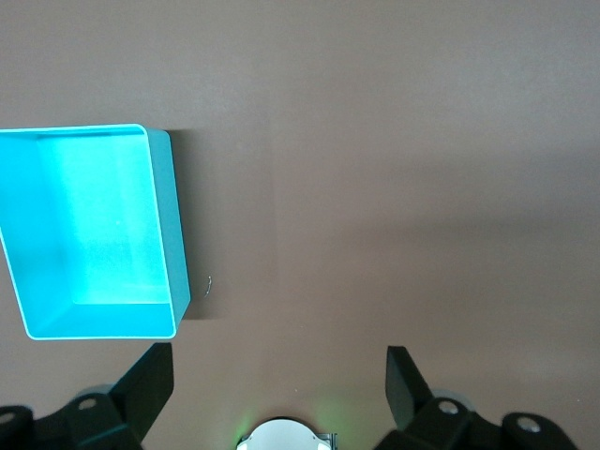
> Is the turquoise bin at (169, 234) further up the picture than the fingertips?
Yes.
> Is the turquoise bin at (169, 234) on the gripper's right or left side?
From what I can see, left.
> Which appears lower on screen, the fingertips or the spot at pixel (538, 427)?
The spot at pixel (538, 427) is lower in the frame.
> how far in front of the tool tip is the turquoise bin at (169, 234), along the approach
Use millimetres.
I'd say 398 mm.
